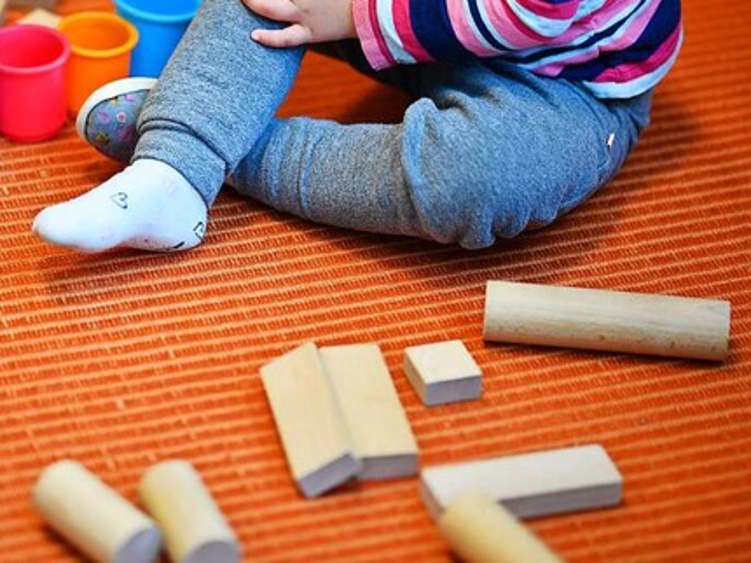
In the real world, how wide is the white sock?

~0.05 m.

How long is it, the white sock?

~0.12 m.

